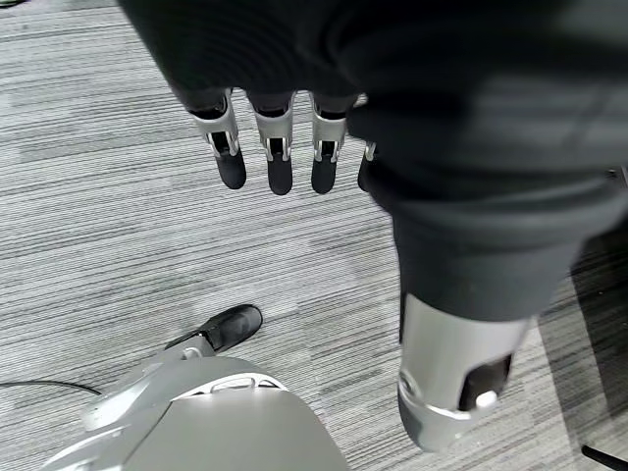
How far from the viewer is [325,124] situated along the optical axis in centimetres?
13.6

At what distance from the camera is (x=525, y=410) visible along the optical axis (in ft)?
2.320

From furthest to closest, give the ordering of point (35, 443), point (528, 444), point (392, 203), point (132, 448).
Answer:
point (528, 444), point (35, 443), point (132, 448), point (392, 203)

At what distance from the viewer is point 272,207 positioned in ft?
2.104

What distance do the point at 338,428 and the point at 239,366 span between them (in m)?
0.489

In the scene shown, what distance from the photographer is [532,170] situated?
42 mm

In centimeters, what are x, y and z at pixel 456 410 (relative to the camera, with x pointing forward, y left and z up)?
(7.5, -3.3, -3.8)

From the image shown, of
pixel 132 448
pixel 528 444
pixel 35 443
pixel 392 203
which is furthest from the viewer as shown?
pixel 528 444

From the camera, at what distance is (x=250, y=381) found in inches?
7.54

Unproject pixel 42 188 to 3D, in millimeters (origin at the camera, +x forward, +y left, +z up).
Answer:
(569, 523, 124)

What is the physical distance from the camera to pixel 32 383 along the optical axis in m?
0.526

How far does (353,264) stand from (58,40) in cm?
76.3

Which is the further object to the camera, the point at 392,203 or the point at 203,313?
the point at 203,313

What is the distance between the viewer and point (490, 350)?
63mm

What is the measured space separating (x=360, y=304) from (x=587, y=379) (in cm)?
62.7

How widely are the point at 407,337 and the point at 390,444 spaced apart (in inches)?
26.50

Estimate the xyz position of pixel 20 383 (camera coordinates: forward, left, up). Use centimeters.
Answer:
(52.3, 52.4, -22.4)

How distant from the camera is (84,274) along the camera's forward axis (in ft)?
1.849

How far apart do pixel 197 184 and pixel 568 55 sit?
66.1 centimetres

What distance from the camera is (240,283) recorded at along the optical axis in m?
0.606

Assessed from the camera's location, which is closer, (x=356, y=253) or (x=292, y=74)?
(x=292, y=74)

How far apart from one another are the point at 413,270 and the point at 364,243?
616 mm

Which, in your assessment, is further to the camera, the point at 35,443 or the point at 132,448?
the point at 35,443
